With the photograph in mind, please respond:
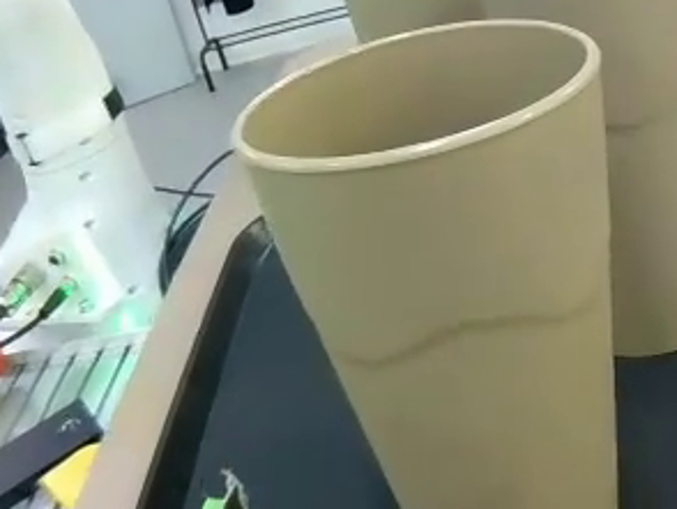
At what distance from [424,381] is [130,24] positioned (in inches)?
165.95

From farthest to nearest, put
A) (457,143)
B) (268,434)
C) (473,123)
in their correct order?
1. (268,434)
2. (473,123)
3. (457,143)

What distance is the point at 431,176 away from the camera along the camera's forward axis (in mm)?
155

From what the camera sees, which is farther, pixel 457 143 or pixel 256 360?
pixel 256 360

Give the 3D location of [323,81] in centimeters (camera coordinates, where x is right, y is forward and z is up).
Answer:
(-0.5, 22.0, 4.6)

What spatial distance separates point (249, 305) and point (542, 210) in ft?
0.947

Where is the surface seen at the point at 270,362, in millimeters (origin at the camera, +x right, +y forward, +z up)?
(-32, 387, -50)

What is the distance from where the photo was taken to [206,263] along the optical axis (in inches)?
19.71

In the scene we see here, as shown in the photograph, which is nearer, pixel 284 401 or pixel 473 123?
pixel 473 123

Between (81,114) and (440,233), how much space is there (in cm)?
62.5

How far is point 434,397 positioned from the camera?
189mm

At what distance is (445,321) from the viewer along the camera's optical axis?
0.174 meters

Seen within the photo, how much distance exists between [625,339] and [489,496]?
13.3 cm

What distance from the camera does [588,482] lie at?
8.37 inches

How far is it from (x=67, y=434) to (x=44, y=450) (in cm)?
2.3

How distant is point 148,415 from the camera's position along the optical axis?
1.245 ft

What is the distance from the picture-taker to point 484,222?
6.34 inches

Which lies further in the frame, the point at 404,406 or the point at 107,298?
the point at 107,298

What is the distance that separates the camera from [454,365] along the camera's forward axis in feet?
0.594

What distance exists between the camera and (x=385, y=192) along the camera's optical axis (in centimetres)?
15.8

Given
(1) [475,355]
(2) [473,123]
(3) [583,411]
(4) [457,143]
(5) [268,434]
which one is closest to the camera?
(4) [457,143]

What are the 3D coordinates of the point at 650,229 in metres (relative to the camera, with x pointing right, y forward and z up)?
(0.110, 0.282, 0.009)

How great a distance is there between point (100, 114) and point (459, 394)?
620 mm
